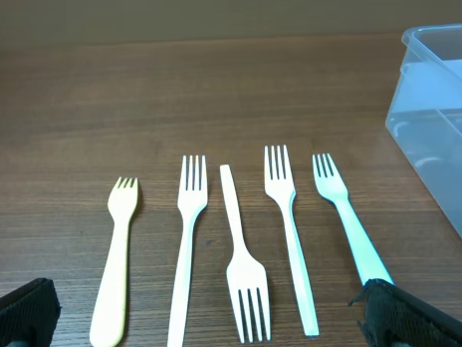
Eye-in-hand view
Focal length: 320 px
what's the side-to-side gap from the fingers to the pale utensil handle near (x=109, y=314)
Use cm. left 7.1
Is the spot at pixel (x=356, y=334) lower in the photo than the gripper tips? yes
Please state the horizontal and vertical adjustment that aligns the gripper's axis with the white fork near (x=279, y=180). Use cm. right 6.3, down 6.2
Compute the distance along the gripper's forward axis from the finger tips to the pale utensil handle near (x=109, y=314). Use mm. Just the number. 88
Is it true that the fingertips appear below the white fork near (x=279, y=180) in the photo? yes
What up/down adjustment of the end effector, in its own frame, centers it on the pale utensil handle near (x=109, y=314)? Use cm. down 10.9
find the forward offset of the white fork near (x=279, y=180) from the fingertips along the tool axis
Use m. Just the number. 0.203
